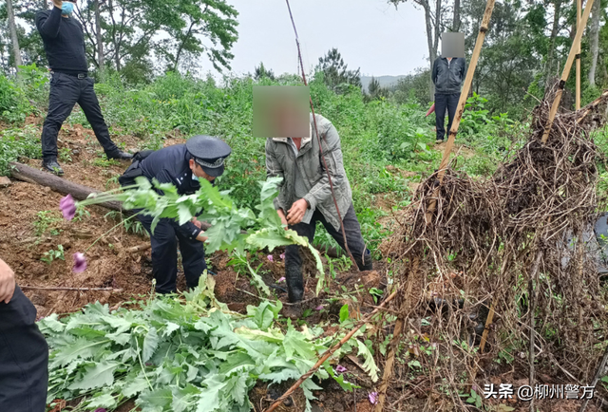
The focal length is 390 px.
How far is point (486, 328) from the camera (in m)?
2.322
